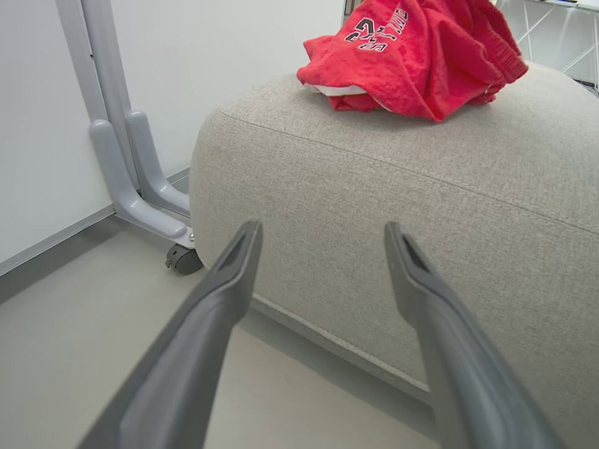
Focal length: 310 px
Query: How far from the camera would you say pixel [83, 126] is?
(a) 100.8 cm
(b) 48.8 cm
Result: (b) 48.8 cm
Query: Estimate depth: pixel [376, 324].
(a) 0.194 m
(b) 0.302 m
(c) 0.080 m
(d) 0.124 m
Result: (b) 0.302 m
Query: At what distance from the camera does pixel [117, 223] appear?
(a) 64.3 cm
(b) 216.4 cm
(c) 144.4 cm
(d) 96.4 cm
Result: (a) 64.3 cm
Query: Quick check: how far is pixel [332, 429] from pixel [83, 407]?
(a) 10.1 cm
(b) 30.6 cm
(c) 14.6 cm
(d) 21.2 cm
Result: (b) 30.6 cm
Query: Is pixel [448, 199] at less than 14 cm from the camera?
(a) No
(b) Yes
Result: (a) No
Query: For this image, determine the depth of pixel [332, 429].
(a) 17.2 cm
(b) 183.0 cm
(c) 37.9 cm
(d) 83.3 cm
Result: (c) 37.9 cm
